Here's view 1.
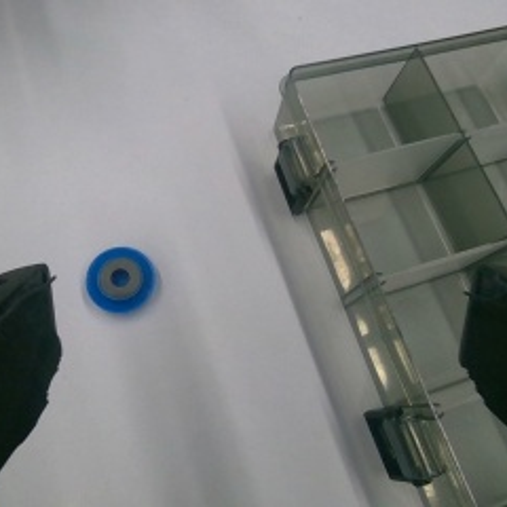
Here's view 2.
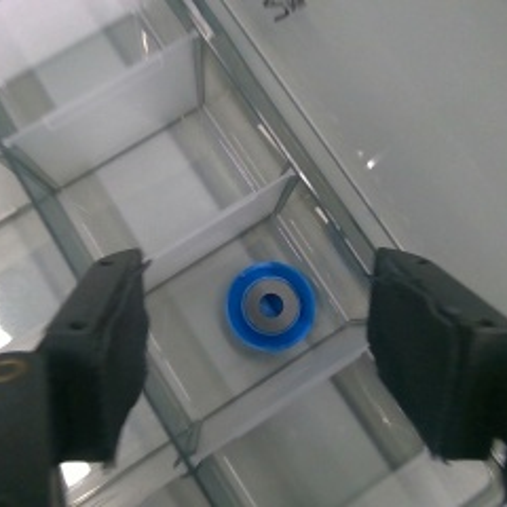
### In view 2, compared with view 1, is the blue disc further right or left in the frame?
Right

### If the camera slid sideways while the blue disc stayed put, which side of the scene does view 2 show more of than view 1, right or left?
Left

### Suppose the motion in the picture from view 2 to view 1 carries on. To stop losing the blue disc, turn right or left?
Left

